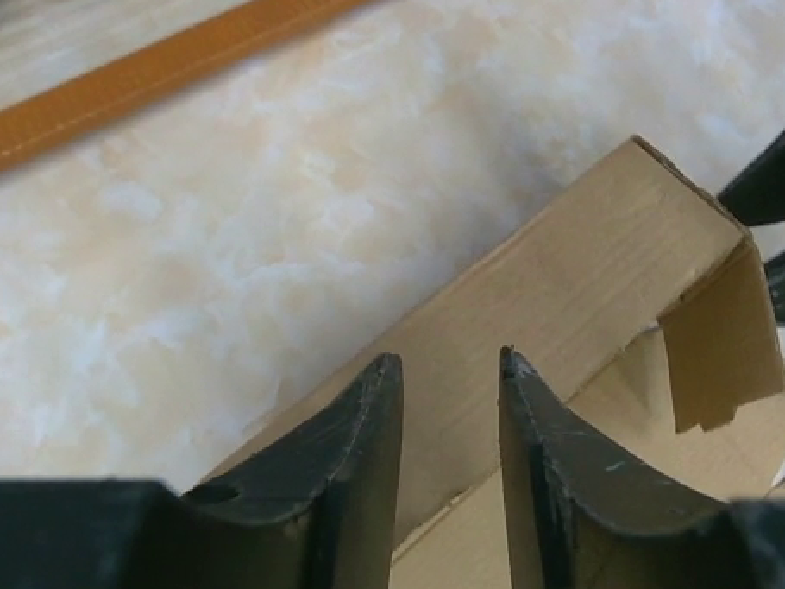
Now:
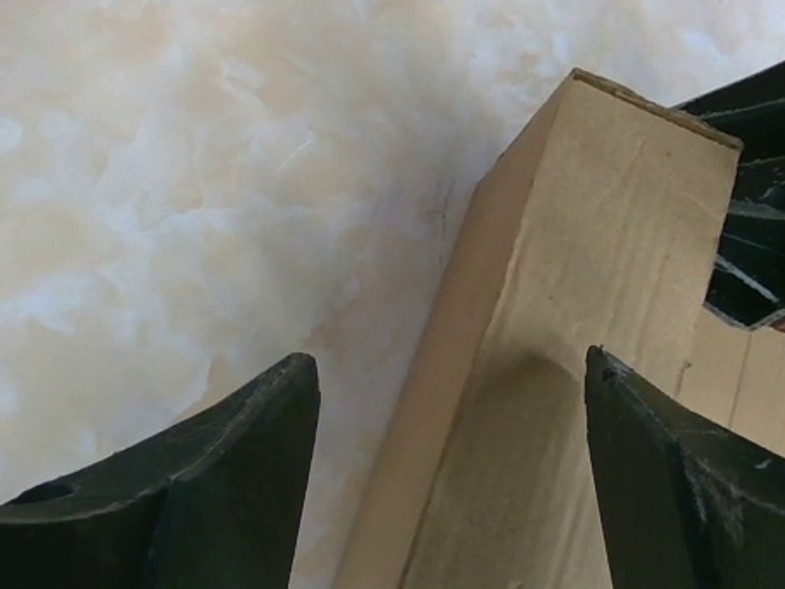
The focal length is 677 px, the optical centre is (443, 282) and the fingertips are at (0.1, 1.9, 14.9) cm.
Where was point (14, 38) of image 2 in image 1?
[162, 142]
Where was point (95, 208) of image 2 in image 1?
[207, 261]
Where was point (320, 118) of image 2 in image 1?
[377, 194]
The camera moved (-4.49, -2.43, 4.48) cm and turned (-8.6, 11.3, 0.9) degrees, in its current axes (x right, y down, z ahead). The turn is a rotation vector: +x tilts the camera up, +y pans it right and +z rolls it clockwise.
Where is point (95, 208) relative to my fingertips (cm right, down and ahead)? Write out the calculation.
Same point in image 1: (207, 261)
Lens distortion: small
With the camera's turn undone = (207, 261) rotated by (8.6, -11.3, -0.9) degrees = (37, 156)
Shift in x = 37 - 95 = -58 px
Pixels from centre = 37 - 443 = -406 px
Depth = (focal length · move right - pixels from centre · move ahead) / shift = (677 · (-4.49) - (-406) · 4.48) / (-58) = (-3039.73 - (-1818.88)) / (-58) = -1220.85 / (-58) = 21.0 cm
Right of the camera = (x - centre x) · depth / focal length = (95 - 443) · 21.0 / 677 = -10.8 cm
Down from the camera = (y - centre y) · depth / focal length = (208 - 282) · 21.0 / 677 = -2.3 cm
Offset = (right, down, depth) - fingertips = (-10.8, -2.3, 21.0) - (0.1, 1.9, 14.9) = (-10.9, -4.2, 6.1) cm
Between the fingers? no
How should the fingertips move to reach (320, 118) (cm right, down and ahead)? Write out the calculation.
Same point in image 1: (377, 194)
Lens distortion: small
With the camera's turn undone = (377, 194) rotated by (8.6, -11.3, -0.9) degrees = (231, 84)
Shift in x = 231 - 320 = -89 px
Pixels from centre = 231 - 443 = -212 px
Depth = (focal length · move right - pixels from centre · move ahead) / shift = (677 · (-4.49) - (-212) · 4.48) / (-89) = (-3039.73 - (-949.76)) / (-89) = -2089.97 / (-89) = 23.5 cm
Right of the camera = (x - centre x) · depth / focal length = (320 - 443) · 23.5 / 677 = -4.3 cm
Down from the camera = (y - centre y) · depth / focal length = (118 - 282) · 23.5 / 677 = -5.7 cm
Offset = (right, down, depth) - fingertips = (-4.3, -5.7, 23.5) - (0.1, 1.9, 14.9) = (-4.4, -7.6, 8.6) cm
Between the fingers? no
